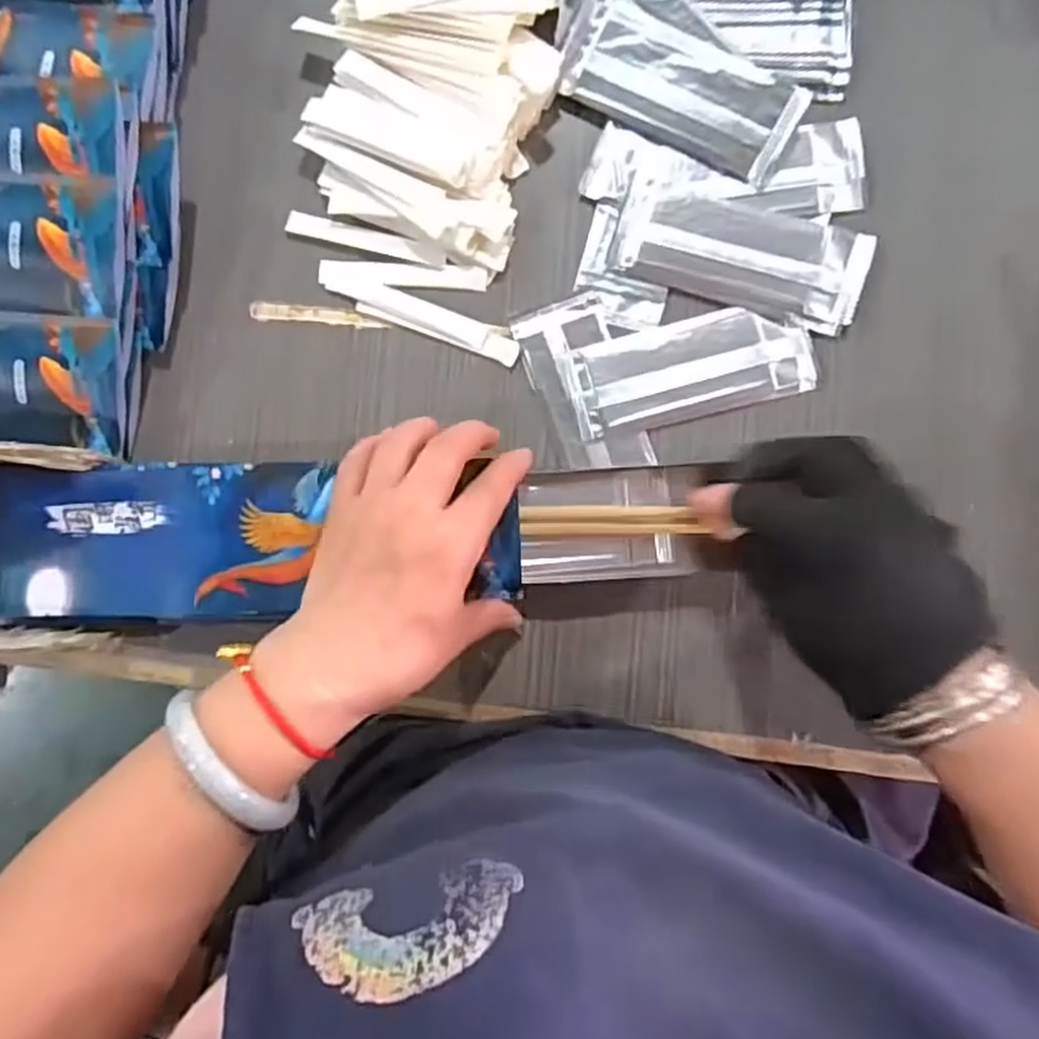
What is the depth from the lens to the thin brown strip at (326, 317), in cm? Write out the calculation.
Edges: (248, 312), (384, 323)
Physical span across the view ~ 7.5 cm
Span in pixels = sqrt((384 - 248)**2 + (323 - 312)**2) = 136 px
Focal length ~ 750 px
Depth = focal length * physical span / span in pixels = 750 * 7.5 / 136 = 41.4 cm
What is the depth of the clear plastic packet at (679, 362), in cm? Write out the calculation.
Edges: (576, 397), (810, 340)
Physical span across the view ~ 12.4 cm
Span in pixels = sqrt((810 - 576)**2 + (397 - 340)**2) = 241 px
Depth = focal length * physical span / span in pixels = 750 * 12.4 / 241 = 38.6 cm
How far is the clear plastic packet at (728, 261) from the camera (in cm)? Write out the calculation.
Edges: (620, 218), (862, 290)
Physical span across the view ~ 13.1 cm
Span in pixels = sqrt((862 - 620)**2 + (290 - 218)**2) = 252 px
Depth = focal length * physical span / span in pixels = 750 * 13.1 / 252 = 39.0 cm
